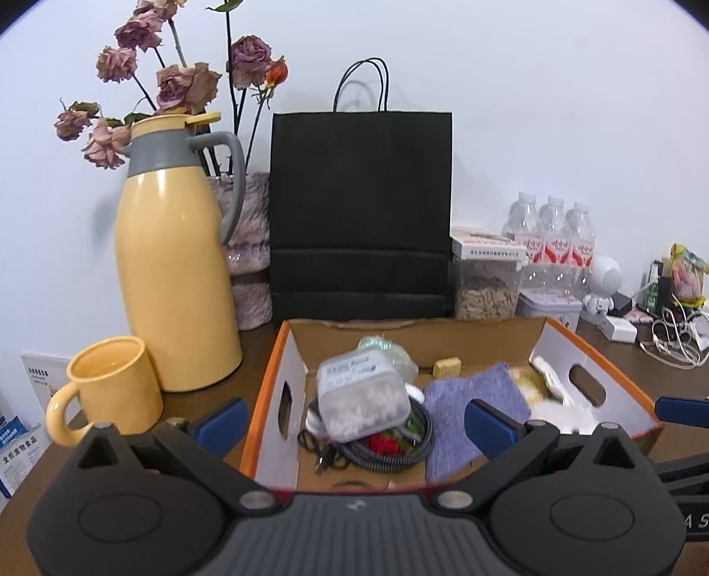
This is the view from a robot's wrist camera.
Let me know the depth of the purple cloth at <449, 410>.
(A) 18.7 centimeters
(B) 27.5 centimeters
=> B
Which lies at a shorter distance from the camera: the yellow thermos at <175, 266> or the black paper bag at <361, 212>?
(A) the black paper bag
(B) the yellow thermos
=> B
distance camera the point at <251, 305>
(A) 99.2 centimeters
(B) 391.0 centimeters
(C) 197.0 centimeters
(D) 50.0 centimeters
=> D
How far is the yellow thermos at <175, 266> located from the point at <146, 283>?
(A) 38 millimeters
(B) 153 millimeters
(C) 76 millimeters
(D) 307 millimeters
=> A
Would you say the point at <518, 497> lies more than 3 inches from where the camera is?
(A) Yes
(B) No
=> B
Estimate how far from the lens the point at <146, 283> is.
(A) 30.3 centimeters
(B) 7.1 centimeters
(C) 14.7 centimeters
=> A
